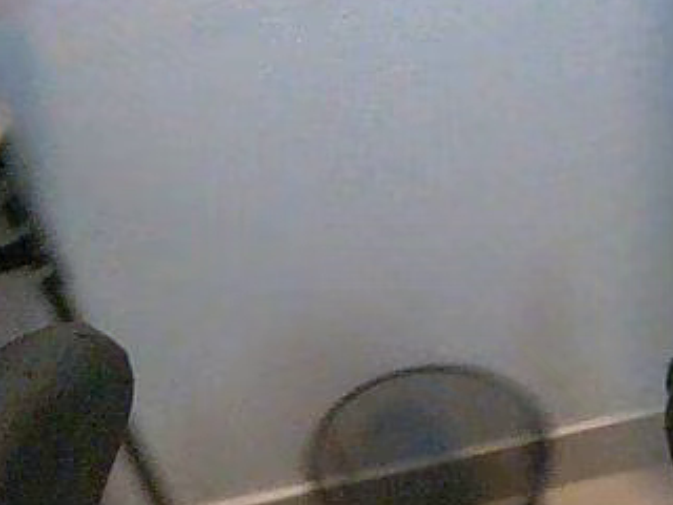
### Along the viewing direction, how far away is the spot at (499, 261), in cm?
92.7cm

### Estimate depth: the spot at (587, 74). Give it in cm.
84.4cm

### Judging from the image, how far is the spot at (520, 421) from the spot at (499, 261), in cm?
20.3cm

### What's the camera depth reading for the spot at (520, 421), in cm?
99.5cm

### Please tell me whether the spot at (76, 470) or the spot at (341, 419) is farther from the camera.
the spot at (341, 419)

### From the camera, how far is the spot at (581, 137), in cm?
87.2cm

